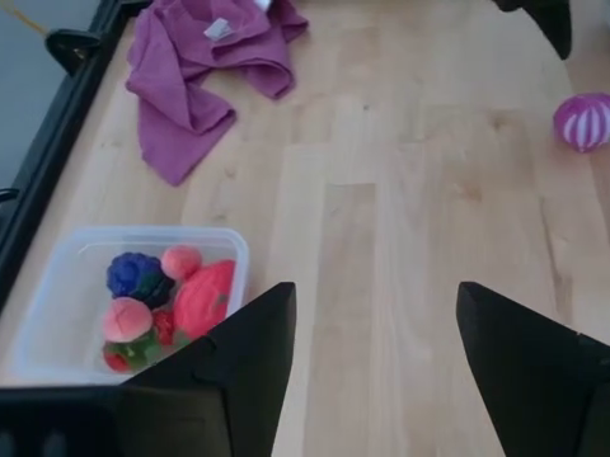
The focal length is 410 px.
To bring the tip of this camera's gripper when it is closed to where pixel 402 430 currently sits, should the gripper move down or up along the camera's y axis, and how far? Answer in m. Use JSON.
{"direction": "down", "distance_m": 0.123}

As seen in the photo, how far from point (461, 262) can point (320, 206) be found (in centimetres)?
13.5

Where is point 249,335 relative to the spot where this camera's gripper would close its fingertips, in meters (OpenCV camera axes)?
(-0.030, -0.001, -0.033)

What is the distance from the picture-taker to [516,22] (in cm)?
43.0

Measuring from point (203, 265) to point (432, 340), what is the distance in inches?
7.74

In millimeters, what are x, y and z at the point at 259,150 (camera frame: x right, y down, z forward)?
(-45, -80, 429)

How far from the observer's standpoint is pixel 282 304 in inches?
3.54

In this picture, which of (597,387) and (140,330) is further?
(140,330)

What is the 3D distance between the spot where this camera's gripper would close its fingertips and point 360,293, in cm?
23.0

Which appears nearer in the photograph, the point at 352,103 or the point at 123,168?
the point at 352,103

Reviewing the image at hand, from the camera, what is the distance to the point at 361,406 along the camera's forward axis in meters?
0.296

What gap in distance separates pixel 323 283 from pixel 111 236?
182 mm

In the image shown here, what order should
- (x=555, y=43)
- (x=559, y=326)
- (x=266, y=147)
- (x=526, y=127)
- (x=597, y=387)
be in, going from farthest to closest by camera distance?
(x=266, y=147)
(x=526, y=127)
(x=555, y=43)
(x=559, y=326)
(x=597, y=387)

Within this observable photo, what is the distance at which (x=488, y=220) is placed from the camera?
336mm

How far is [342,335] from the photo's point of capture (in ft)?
1.059

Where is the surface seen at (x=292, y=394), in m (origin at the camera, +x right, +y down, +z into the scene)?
(-0.009, 0.126, 0.312)

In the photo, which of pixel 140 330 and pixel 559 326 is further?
pixel 140 330

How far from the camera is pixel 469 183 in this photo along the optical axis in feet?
1.167

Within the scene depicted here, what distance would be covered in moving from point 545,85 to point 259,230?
12.27 inches

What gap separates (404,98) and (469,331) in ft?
1.197

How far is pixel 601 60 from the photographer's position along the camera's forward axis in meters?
0.381

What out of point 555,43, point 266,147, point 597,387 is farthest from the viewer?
point 266,147

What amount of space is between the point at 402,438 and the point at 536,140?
0.924ft

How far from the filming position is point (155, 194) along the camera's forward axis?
17.06 inches

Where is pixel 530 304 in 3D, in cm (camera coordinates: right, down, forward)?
(17.2, 5.8, 29.7)

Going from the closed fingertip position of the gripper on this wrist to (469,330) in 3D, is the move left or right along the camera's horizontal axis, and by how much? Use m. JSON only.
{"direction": "right", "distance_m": 0.019}

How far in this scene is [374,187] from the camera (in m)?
0.377
